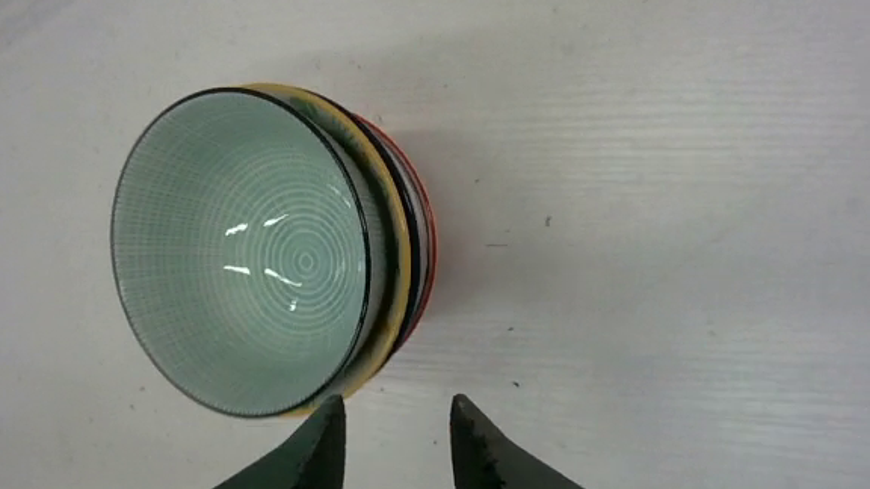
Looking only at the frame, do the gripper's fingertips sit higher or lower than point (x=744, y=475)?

In the frame, the gripper's fingertips appear higher than point (x=744, y=475).

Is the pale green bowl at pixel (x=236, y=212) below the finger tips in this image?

No.

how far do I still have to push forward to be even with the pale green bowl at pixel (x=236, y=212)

The pale green bowl at pixel (x=236, y=212) lies ahead of the gripper tips, along the gripper axis, by 9.6 cm.

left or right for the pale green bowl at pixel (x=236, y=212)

Horizontally, the pale green bowl at pixel (x=236, y=212) is offset from the gripper to the left.

